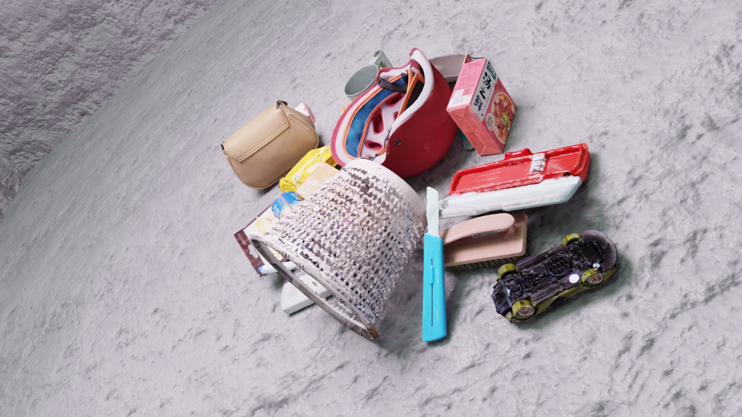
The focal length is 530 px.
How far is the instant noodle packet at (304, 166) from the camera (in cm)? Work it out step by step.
Edges: (278, 186), (331, 153)
Actual span across the view ≈ 12.7 cm
Span in pixels = sqrt((331 - 278)^2 + (186 - 153)^2) = 62 px
Depth = focal length * actual span / span in pixels = 530 * 12.7 / 62 = 108.6 cm
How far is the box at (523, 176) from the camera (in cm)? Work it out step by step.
Edges: (439, 200), (585, 179)
Actual span across the view ≈ 20.3 cm
Span in pixels = sqrt((585 - 439)^2 + (200 - 179)^2) = 148 px
Depth = focal length * actual span / span in pixels = 530 * 20.3 / 148 = 72.7 cm
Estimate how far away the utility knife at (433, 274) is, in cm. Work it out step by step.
Edges: (434, 189), (433, 341)
Actual span across the view ≈ 20.4 cm
Span in pixels = sqrt((434 - 433)^2 + (341 - 189)^2) = 152 px
Depth = focal length * actual span / span in pixels = 530 * 20.4 / 152 = 71.1 cm
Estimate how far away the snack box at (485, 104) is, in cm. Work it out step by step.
Edges: (467, 54), (500, 153)
Actual span across the view ≈ 16.6 cm
Span in pixels = sqrt((500 - 467)^2 + (153 - 54)^2) = 104 px
Depth = focal length * actual span / span in pixels = 530 * 16.6 / 104 = 84.6 cm
